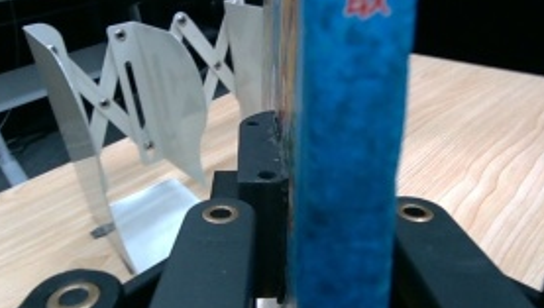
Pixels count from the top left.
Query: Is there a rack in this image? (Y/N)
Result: Y
